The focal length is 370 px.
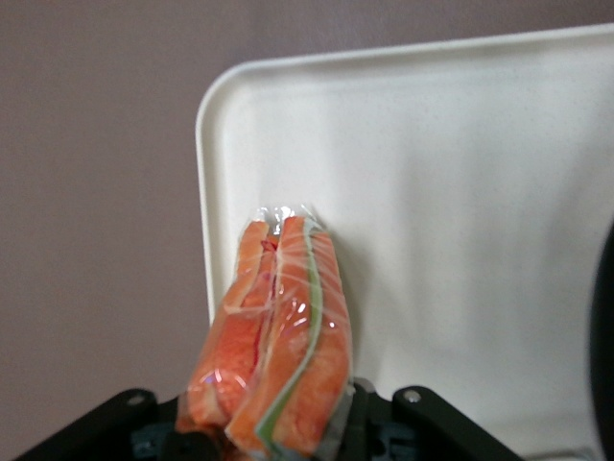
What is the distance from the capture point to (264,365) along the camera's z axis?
0.316 feet

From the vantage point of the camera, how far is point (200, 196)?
0.652ft

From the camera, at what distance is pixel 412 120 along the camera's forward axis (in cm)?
17.2

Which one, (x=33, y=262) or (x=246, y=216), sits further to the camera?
(x=33, y=262)

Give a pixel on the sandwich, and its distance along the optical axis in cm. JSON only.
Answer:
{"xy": [279, 356], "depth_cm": 9.8}

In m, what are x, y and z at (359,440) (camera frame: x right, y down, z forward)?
(0.011, 0.046, 0.080)

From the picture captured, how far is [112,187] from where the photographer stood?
0.227 meters

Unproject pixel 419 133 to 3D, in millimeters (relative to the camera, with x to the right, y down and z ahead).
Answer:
(51, -45, 173)

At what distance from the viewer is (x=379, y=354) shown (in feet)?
0.642

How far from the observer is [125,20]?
20.6 cm

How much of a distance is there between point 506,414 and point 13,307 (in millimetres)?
327

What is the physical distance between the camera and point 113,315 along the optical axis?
243 mm

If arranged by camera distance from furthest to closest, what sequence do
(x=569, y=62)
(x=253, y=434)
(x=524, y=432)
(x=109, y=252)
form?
(x=109, y=252) > (x=524, y=432) > (x=569, y=62) > (x=253, y=434)

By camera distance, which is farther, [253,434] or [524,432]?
[524,432]

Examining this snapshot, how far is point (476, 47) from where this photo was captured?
160mm

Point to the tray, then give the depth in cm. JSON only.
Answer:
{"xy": [460, 192], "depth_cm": 17.2}

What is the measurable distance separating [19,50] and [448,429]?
301 millimetres

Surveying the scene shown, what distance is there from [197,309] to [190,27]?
160 millimetres

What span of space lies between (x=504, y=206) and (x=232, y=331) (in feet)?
0.436
